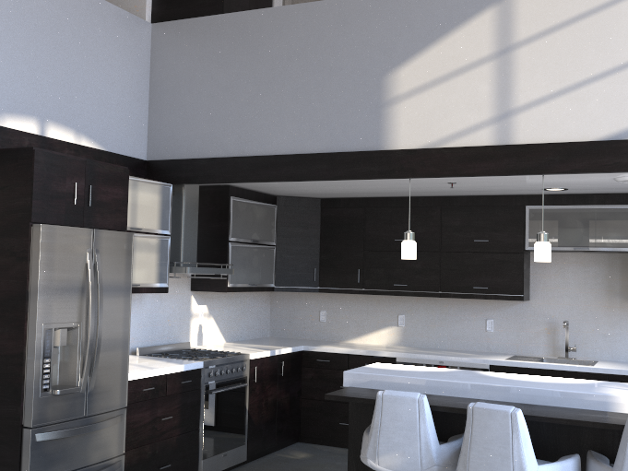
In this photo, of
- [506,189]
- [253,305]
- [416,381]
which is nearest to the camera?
[416,381]

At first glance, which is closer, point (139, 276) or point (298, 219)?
point (139, 276)

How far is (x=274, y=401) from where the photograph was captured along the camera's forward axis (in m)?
7.01

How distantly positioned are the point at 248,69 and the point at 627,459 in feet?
12.0

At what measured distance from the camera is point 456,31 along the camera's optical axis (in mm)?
5440

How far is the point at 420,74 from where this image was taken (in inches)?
217

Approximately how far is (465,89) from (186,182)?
2166 mm

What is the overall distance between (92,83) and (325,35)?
1.69 m

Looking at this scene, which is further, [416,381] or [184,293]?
[184,293]

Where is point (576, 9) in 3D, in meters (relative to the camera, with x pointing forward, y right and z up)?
(5.15, 1.61, 1.39)

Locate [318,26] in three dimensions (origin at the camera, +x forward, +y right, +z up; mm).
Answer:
(5834, 31, 1495)

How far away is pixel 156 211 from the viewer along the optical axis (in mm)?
5883

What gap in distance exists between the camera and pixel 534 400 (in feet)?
15.0

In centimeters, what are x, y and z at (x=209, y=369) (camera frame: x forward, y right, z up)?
(600, -77, -98)

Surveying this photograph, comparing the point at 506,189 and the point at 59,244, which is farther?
the point at 506,189

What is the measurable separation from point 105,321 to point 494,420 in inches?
89.9

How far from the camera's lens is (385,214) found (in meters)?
7.66

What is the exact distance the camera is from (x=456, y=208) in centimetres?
741

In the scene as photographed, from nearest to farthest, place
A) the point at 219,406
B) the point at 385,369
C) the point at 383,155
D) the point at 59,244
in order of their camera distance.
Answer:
1. the point at 59,244
2. the point at 385,369
3. the point at 383,155
4. the point at 219,406

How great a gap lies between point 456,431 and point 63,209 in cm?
256

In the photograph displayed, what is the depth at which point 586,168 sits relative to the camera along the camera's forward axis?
505 centimetres

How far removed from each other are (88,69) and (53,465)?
2.76m

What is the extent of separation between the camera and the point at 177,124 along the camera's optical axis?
6.26 m
